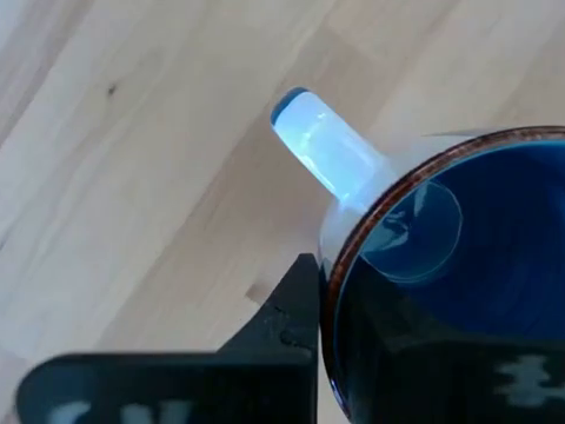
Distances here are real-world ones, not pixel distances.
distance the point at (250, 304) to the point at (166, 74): 12cm
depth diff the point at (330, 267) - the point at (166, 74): -10cm
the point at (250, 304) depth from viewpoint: 20cm
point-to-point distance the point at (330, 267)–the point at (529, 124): 17cm
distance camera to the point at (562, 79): 19cm
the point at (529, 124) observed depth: 19cm
